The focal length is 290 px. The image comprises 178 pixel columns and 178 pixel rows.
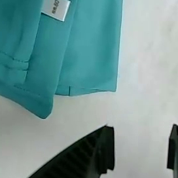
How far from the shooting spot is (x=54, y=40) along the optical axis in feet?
0.627

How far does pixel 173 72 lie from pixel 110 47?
5.0 centimetres

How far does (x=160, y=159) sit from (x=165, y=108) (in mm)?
44

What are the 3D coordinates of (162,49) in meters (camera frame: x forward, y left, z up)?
(0.204, -0.051, 0.028)

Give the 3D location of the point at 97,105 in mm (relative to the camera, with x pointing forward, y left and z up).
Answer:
(226, -6, -13)

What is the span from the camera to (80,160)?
11.0 centimetres

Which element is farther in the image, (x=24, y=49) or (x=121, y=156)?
(x=121, y=156)

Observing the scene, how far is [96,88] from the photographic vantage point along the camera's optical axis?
212 mm

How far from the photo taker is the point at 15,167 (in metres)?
0.257

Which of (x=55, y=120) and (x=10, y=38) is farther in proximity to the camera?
(x=55, y=120)

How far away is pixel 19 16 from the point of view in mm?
187

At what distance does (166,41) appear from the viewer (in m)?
0.202

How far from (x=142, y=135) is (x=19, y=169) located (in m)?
0.108

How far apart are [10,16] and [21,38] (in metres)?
0.015

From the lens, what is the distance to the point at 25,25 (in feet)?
0.616

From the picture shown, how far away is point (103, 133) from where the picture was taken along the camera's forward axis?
13.0 centimetres

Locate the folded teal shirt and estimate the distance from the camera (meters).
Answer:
(17,10), 0.187 meters
